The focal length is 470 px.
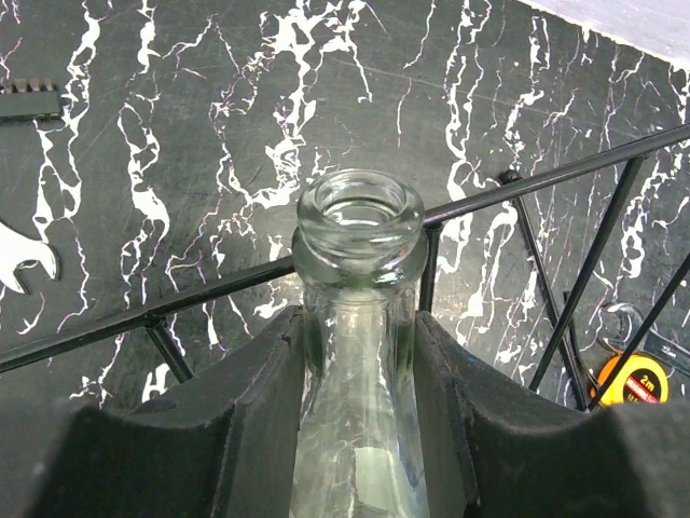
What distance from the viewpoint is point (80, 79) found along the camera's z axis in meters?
0.304

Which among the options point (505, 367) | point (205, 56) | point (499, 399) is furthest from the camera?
point (505, 367)

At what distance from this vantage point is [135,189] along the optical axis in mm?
309

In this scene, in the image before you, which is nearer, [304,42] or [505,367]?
[304,42]

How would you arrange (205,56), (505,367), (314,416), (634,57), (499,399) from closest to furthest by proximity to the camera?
(499,399) < (314,416) < (205,56) < (505,367) < (634,57)

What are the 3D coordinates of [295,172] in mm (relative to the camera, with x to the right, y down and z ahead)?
(-34, -61, 332)

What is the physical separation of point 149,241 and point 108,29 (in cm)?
14.0

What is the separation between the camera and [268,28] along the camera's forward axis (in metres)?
0.331

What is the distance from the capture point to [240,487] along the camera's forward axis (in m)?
0.069

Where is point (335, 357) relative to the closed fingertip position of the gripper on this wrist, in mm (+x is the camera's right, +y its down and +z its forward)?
(-7, 9, -14)

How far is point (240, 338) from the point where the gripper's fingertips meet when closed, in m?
0.190

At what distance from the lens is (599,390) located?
1.167 feet

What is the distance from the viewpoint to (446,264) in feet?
1.164

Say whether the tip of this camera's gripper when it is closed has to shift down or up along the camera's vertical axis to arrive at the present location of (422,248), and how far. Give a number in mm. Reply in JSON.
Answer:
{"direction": "up", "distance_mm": 22}

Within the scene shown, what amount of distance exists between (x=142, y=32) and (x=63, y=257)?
0.155m

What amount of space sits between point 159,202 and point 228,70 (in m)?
0.102

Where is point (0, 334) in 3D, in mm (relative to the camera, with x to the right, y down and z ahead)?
(-209, 46, 290)

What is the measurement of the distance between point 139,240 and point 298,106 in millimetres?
141

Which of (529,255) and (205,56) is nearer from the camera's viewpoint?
(205,56)

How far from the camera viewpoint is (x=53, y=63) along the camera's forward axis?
0.986 ft

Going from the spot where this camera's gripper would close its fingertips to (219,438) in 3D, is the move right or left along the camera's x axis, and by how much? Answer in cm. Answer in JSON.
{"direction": "left", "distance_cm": 2.0}

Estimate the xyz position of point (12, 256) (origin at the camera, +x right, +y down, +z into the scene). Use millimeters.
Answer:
(-201, -2, 289)

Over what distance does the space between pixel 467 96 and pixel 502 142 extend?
0.046m

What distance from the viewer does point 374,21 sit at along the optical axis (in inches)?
13.71

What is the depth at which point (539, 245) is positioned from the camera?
373mm

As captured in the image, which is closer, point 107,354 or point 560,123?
point 107,354

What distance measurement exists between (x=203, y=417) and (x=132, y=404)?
10.86 inches
